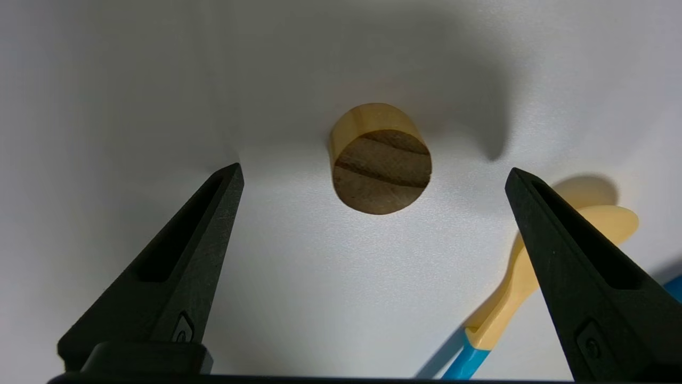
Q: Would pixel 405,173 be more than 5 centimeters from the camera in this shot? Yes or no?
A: Yes
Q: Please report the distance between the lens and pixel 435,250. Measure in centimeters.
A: ~15.9 centimeters
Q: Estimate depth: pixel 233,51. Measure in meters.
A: ~0.100 meters
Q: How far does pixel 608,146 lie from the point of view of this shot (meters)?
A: ~0.130 meters
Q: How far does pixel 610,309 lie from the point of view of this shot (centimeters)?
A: ~6.7 centimeters
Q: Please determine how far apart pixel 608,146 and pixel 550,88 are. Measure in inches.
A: ~1.5 inches
